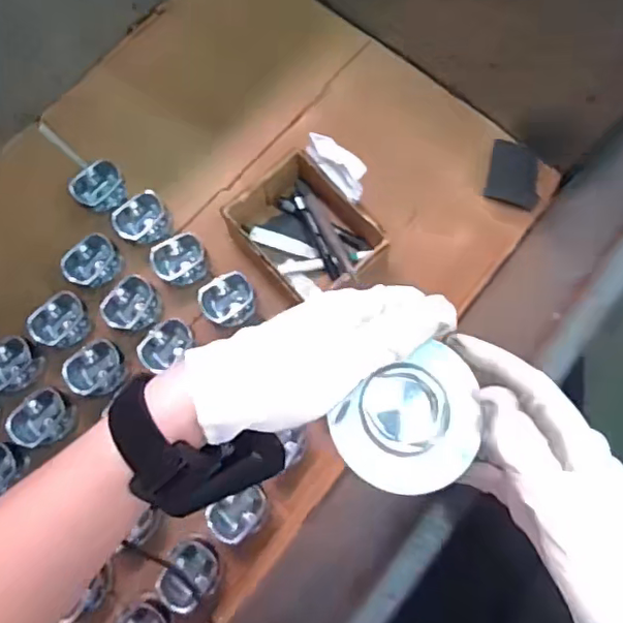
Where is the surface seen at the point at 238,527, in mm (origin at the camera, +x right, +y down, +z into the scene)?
(-95, 272, 803)

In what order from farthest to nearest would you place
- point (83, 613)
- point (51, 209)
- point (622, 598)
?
point (51, 209), point (83, 613), point (622, 598)

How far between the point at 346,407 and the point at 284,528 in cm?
54.0

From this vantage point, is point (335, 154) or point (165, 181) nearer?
point (335, 154)

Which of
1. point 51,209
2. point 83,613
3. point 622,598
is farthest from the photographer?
point 51,209

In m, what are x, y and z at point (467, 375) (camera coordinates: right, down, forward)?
(0.077, 0.030, 0.298)

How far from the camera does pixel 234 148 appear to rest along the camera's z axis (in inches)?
37.60

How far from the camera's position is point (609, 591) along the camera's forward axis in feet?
0.904

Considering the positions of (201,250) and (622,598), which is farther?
(201,250)

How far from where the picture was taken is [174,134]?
3.093 ft

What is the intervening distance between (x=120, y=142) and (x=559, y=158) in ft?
2.278

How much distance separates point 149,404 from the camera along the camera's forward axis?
0.294 metres

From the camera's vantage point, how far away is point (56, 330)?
0.857 metres

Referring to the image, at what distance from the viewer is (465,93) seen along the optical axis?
90.6 cm

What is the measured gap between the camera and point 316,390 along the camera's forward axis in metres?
0.292

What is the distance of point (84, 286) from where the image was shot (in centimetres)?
85.0

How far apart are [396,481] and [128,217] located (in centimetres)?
69.2

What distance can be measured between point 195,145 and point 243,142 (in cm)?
7.9

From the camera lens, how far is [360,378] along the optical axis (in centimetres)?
29.3

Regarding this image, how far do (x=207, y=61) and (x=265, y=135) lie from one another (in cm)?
16.3

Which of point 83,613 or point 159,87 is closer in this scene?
point 83,613

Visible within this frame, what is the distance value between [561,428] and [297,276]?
611 mm

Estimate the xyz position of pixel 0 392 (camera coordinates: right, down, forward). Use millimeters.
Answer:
(-427, 106, 826)
